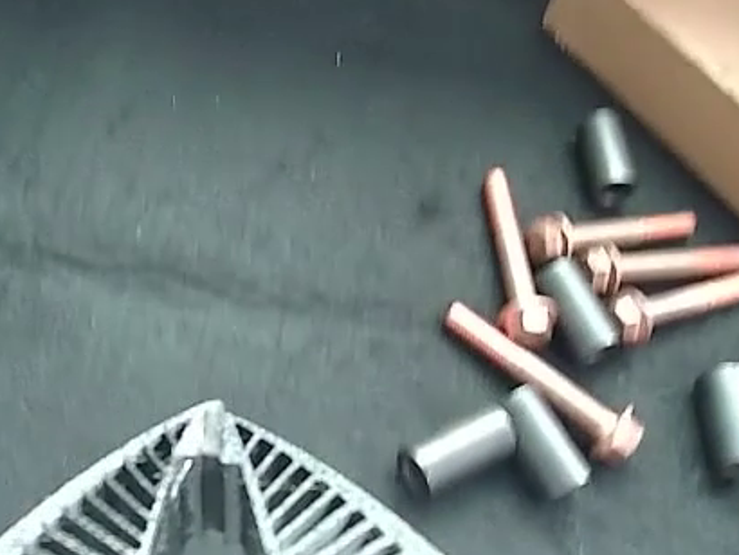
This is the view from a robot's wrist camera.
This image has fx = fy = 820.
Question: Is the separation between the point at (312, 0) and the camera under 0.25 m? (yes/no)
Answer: No.

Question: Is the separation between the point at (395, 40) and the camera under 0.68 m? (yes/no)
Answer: Yes.

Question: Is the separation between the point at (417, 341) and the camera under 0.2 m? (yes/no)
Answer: No.

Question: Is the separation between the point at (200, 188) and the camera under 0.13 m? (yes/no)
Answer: No.

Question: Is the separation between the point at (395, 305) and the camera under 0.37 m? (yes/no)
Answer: Yes.

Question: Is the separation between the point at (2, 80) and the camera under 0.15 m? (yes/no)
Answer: No.

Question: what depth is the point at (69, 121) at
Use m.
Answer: 0.293

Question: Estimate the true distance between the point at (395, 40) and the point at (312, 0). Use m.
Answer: 0.039

